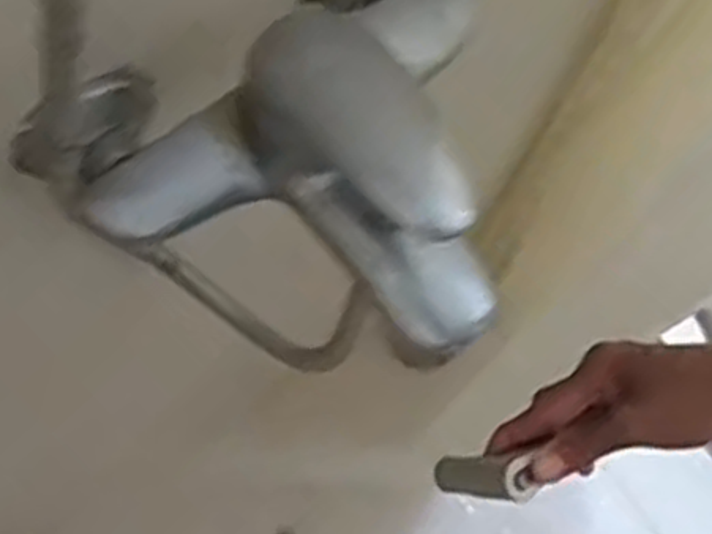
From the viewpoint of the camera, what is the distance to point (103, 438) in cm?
116.2

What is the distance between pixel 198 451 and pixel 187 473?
0.028 meters

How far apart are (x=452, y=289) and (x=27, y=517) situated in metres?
0.835

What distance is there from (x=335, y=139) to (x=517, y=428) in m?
0.256

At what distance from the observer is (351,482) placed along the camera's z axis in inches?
47.92

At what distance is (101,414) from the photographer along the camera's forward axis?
1161mm

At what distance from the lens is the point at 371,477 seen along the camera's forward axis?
1219 millimetres

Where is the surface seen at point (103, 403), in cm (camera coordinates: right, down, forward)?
(-27.9, 15.2, 116.2)

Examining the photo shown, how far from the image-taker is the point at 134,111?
0.449 meters

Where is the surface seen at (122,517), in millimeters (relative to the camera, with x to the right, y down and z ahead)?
(-258, 278, 1163)

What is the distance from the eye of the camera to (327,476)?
3.990 ft

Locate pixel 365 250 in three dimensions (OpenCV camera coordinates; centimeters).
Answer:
(0.3, -0.6, 42.6)

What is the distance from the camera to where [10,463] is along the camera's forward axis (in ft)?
3.663

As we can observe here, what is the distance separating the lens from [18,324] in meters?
1.125

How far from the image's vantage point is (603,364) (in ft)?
1.843
